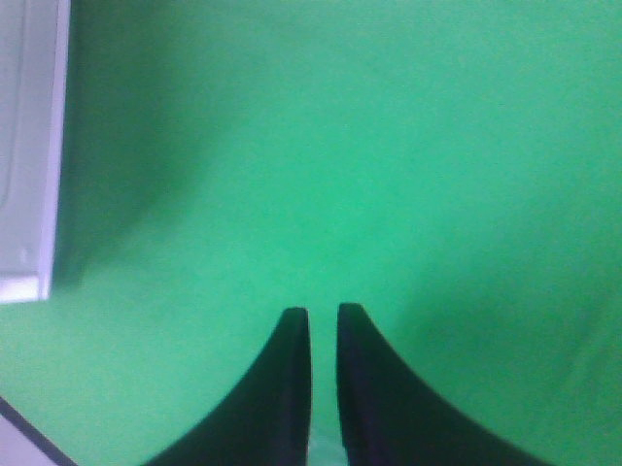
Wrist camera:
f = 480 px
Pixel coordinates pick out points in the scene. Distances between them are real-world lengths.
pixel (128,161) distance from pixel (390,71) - 13 centimeters
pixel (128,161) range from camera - 24 centimeters
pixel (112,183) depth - 25 centimeters
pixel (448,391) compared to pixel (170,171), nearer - pixel (448,391)
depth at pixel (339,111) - 22 centimeters
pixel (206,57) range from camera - 24 centimeters
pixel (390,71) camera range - 22 centimeters
